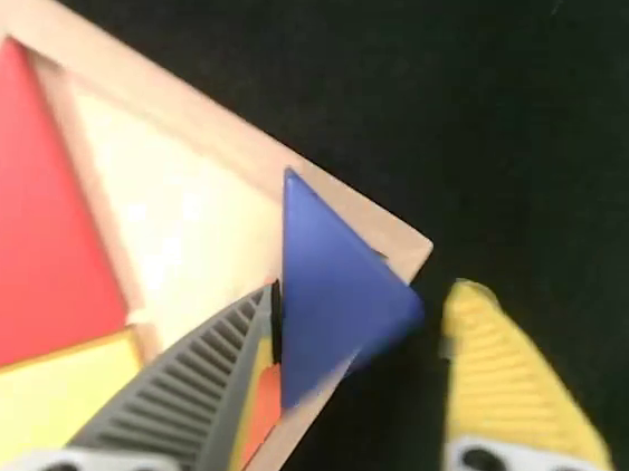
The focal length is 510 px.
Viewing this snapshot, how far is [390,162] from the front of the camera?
14.3 centimetres

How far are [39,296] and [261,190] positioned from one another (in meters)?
0.060

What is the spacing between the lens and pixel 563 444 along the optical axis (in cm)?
8.0

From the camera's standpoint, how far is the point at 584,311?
0.182 m

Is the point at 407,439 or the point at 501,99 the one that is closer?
the point at 501,99

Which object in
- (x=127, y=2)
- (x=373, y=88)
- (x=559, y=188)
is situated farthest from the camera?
(x=559, y=188)

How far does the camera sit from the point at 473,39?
13.9cm

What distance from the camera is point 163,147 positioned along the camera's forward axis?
12.3 centimetres

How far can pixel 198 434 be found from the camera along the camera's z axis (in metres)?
0.083

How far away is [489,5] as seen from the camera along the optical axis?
137 mm

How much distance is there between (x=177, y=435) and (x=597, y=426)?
0.605 ft

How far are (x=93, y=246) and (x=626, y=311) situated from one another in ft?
0.594

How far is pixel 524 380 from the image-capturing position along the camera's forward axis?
3.72 inches

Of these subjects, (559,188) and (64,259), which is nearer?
(64,259)

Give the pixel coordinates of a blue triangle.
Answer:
(334, 285)

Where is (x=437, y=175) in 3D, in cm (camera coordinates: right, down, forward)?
(3.6, -1.7, 14.9)

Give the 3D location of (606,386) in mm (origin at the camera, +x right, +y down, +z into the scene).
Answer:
(111, 57, 197)

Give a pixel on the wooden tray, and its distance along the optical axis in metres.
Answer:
(340,200), 0.136 metres

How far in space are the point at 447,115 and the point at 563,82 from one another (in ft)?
0.127
